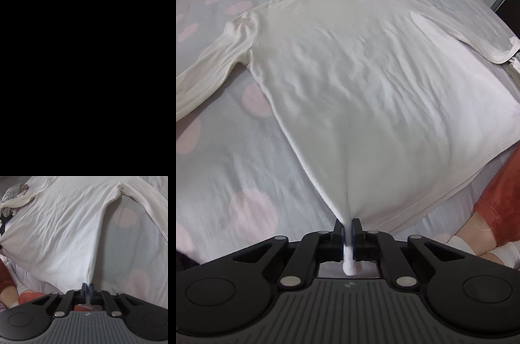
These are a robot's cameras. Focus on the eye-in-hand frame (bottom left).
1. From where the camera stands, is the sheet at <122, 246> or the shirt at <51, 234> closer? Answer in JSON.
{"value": "sheet"}
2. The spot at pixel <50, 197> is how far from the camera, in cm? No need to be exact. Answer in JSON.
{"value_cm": 36}
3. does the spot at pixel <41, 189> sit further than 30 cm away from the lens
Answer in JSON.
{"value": true}
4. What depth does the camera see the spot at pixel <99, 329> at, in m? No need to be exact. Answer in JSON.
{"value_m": 0.04}
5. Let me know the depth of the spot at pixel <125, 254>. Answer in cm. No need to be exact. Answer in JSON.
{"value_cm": 23}
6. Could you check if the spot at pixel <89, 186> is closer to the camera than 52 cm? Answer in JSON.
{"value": true}
